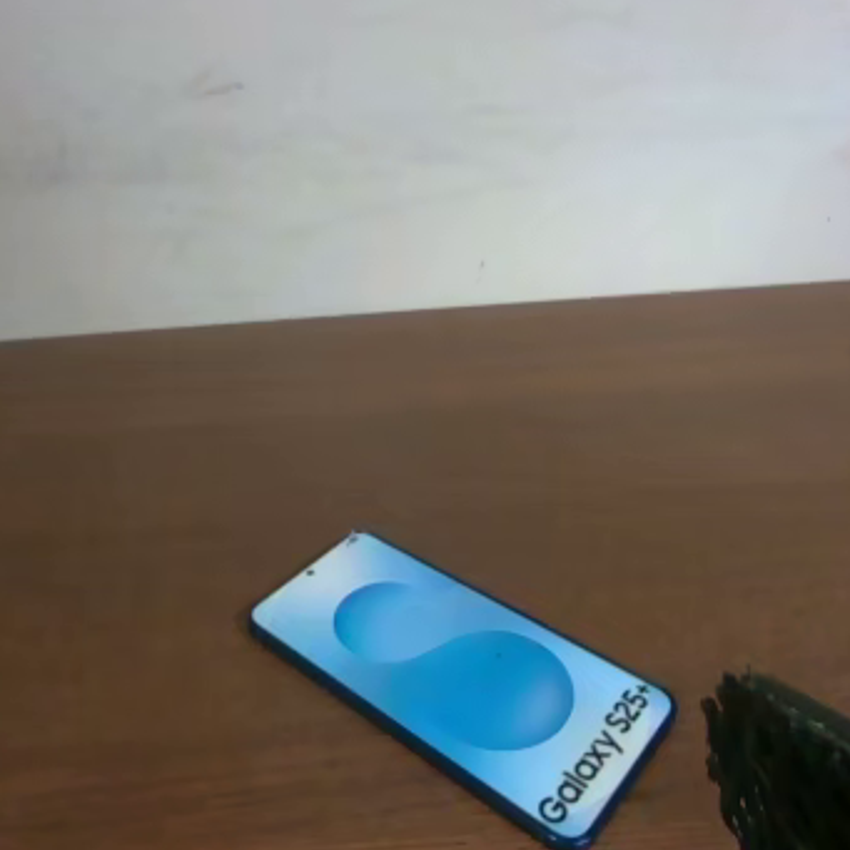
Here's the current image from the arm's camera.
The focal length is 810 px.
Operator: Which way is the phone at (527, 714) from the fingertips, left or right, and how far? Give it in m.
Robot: About 0.063 m to the right, I think.
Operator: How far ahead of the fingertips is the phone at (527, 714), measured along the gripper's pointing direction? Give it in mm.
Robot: Still 145 mm.
